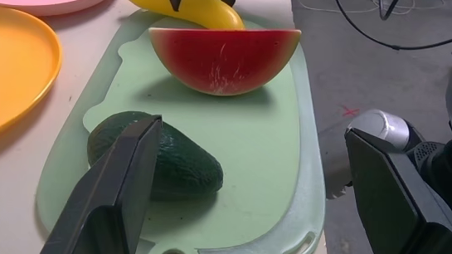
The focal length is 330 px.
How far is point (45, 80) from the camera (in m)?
0.291
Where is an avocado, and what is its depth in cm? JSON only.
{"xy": [188, 173], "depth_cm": 20.8}
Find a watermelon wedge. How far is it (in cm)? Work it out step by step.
Pixel: (218, 62)
Edge pixels: (161, 61), (286, 63)
Span in pixels = sqrt((286 - 161)**2 + (63 - 61)**2) = 125 px
Actual span ~ 11.5 cm
Depth = focal length * actual span / span in pixels = 330 * 11.5 / 125 = 30.4 cm
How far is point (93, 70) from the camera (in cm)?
32.5
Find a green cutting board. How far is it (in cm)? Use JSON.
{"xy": [251, 130], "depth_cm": 29.1}
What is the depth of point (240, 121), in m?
0.298
